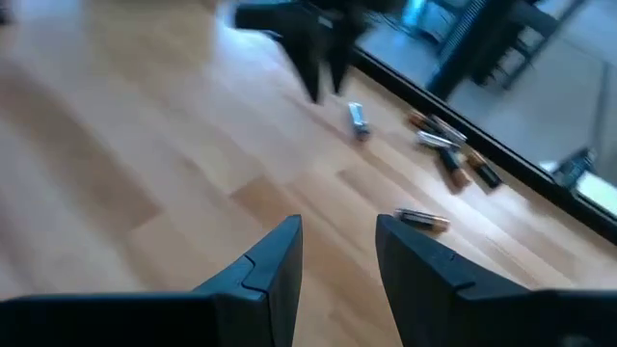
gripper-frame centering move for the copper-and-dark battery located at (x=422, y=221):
8.7 cm to the right / 8.4 cm down.
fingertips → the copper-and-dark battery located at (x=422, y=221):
19.5 cm.
